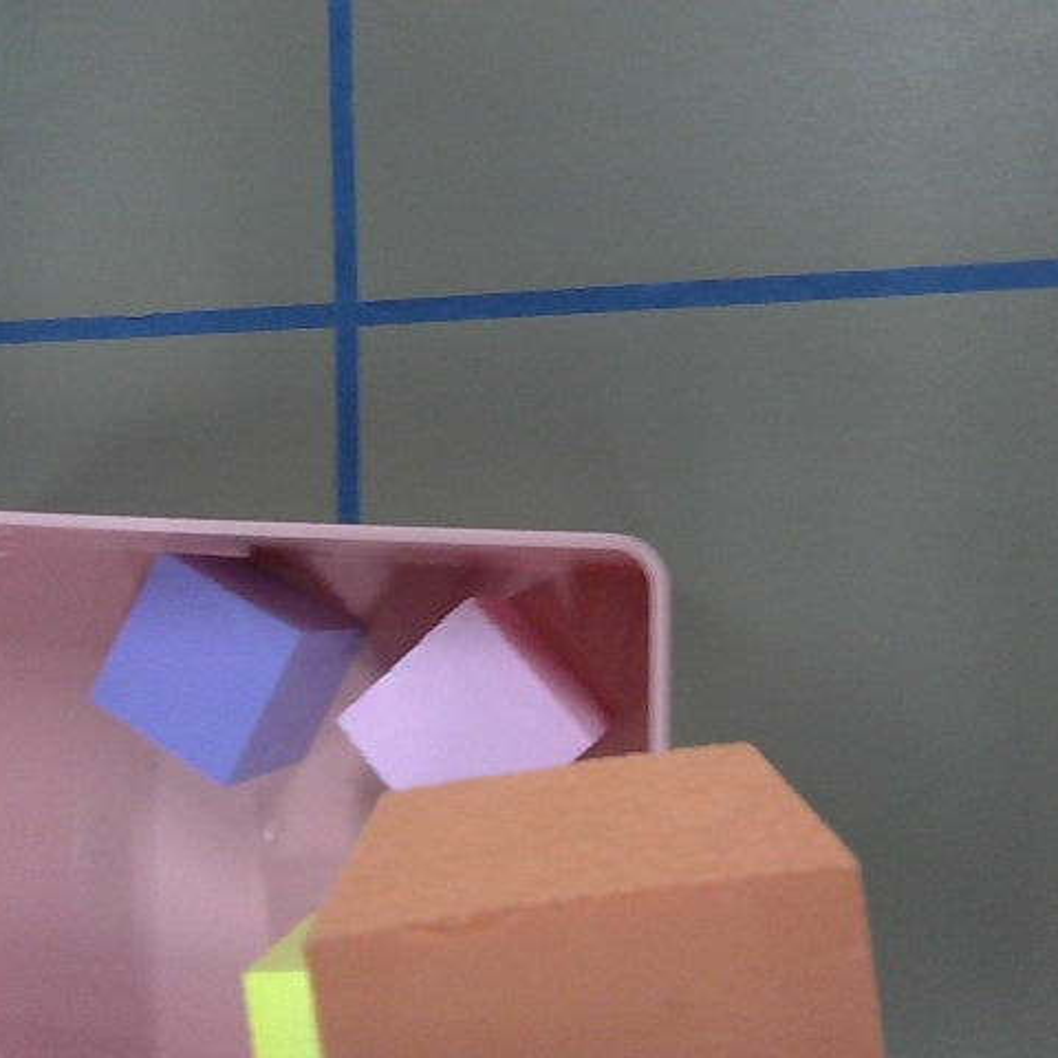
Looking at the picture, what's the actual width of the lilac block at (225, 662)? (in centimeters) Approximately 8.1 cm.
